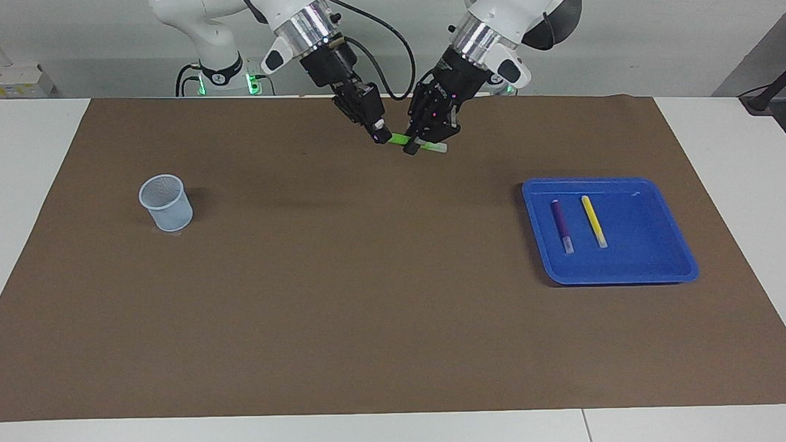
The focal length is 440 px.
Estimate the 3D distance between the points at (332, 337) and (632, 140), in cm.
93.3
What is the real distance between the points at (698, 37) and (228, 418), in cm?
228.5
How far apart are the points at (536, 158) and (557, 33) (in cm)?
51.4
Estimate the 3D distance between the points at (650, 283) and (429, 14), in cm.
124.7
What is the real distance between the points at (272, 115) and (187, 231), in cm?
39.0
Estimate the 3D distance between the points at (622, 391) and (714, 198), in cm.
57.5
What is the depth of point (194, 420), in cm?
77.3
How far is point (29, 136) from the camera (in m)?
1.136
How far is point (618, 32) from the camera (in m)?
1.855
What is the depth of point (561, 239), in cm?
98.5
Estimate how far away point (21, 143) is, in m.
1.124
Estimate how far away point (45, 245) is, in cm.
96.1
